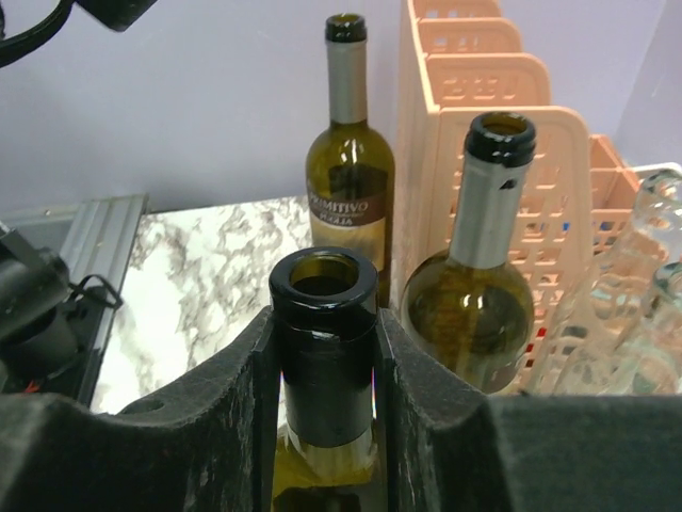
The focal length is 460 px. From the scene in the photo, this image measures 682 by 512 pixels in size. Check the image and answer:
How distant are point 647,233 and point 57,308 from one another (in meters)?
0.46

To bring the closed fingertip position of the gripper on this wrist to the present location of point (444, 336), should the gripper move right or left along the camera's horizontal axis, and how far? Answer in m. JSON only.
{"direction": "right", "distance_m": 0.057}

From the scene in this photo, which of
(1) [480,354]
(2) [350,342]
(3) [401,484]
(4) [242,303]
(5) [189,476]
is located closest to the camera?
(5) [189,476]

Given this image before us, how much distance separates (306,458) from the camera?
0.481ft

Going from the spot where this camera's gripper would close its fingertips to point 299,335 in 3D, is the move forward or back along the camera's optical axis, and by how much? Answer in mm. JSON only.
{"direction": "back", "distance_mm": 28}

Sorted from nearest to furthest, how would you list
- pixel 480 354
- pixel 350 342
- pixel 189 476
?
pixel 189 476 → pixel 350 342 → pixel 480 354

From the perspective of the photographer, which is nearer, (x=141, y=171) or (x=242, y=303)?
(x=242, y=303)

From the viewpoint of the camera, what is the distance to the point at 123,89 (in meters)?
0.57

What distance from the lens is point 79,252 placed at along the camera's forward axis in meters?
0.59

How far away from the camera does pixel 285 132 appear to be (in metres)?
0.64

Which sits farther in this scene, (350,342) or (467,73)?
(467,73)

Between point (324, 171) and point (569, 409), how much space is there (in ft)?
1.12

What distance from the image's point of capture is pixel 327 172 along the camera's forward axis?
362 millimetres

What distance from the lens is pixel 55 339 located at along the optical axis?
42.1 centimetres

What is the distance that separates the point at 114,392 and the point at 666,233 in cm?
45.3

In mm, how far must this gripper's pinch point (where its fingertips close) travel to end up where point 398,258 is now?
287

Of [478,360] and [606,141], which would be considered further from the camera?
[606,141]

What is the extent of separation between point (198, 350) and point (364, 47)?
32.7 cm

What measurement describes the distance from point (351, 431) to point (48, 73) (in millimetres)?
605

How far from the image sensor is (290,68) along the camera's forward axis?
0.59m

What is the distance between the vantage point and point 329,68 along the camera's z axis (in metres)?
0.32

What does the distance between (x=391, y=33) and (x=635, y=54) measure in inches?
14.61

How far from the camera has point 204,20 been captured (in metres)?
0.54

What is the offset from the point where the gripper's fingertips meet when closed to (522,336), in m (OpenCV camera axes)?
(0.099, 0.023, 0.092)

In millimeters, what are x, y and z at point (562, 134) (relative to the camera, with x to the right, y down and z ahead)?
(119, -65, 246)

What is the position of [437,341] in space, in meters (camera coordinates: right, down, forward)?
(0.051, 0.045, 0.242)

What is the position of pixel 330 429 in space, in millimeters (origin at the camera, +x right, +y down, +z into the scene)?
(-3, 52, 139)
